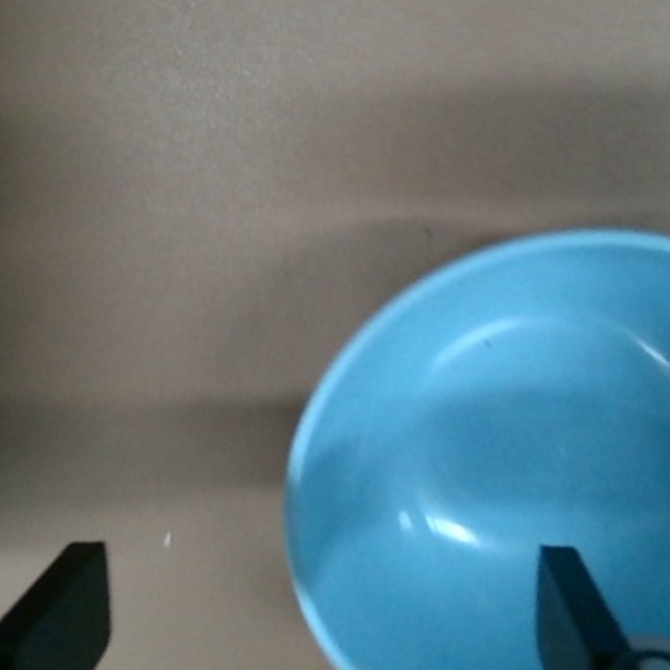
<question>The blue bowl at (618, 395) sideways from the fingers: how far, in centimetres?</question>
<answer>right: 7.8</answer>
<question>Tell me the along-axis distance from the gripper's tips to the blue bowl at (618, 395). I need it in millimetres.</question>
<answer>45</answer>
